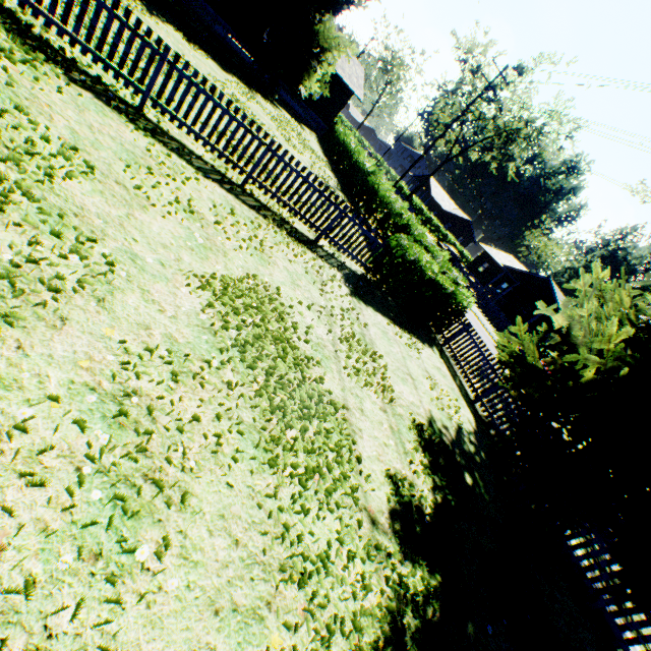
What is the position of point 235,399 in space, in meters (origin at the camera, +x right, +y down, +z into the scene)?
(-1.04, 0.85, 3.77)

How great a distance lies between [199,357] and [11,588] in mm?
2294

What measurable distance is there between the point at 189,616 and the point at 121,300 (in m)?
2.92

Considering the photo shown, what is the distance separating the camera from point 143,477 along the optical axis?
2.61 meters

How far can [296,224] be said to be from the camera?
939cm

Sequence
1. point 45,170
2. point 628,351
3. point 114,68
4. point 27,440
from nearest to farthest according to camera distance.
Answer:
1. point 27,440
2. point 45,170
3. point 628,351
4. point 114,68

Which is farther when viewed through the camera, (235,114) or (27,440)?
(235,114)

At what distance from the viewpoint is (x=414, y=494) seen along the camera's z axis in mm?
4902

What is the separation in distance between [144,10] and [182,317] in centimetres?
1666

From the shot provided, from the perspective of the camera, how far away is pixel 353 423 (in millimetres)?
5082

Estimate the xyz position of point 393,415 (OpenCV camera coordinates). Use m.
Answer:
(1.28, 1.70, 6.14)

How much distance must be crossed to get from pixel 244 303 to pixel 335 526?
127 inches

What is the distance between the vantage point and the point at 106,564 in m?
2.14

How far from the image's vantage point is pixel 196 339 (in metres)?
3.94

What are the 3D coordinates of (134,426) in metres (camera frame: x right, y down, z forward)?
(-1.65, 0.87, 2.81)

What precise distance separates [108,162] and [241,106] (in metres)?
11.8

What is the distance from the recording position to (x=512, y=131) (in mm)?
41875

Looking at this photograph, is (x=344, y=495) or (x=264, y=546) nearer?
(x=264, y=546)

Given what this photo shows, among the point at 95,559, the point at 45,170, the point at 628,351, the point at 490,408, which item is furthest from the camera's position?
the point at 490,408

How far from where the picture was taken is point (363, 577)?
11.1 ft

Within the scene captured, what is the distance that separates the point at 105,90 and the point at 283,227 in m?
4.27

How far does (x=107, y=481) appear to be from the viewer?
2.43m

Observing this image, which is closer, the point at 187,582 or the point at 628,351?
the point at 187,582
